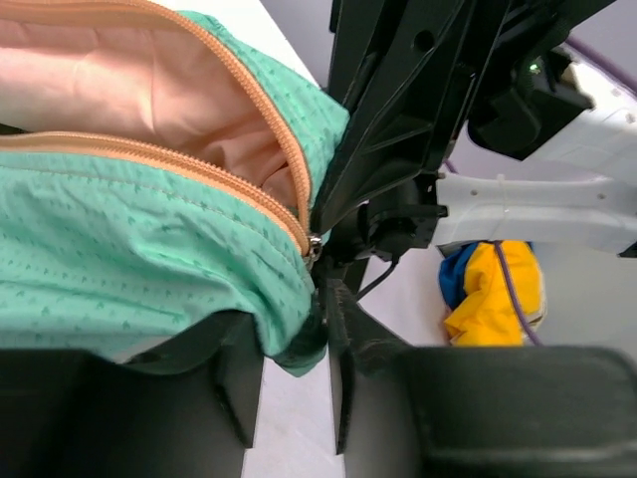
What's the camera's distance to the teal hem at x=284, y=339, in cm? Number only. 12.4
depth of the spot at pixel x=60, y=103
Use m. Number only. 0.133
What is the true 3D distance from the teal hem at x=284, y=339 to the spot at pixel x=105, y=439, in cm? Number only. 8.3
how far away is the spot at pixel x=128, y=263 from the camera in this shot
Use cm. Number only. 11.3
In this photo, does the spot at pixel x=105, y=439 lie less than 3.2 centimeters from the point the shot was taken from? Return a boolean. false
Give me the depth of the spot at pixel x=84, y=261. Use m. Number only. 0.114
